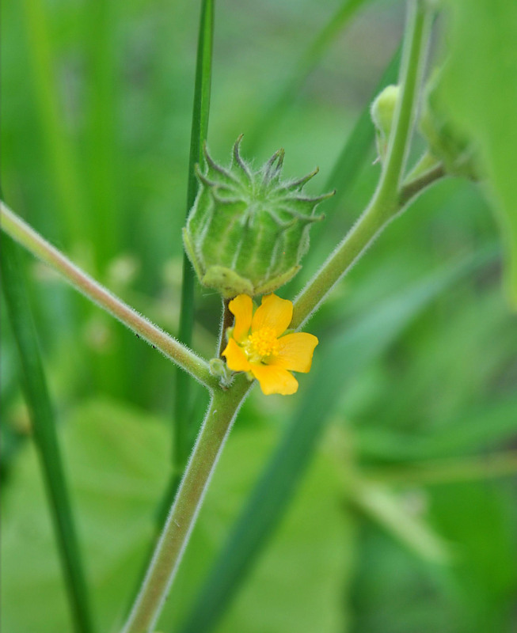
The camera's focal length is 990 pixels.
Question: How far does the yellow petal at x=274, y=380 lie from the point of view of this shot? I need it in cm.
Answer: 13.1

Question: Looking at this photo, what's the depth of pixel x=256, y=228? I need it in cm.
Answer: 13.1

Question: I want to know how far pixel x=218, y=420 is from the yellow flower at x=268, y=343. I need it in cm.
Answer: 1.3

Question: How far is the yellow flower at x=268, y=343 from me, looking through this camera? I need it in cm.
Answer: 13.7

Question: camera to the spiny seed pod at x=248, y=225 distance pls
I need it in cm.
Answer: 13.0

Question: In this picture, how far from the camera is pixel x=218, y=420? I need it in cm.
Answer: 14.0

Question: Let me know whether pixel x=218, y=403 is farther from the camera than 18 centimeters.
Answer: no

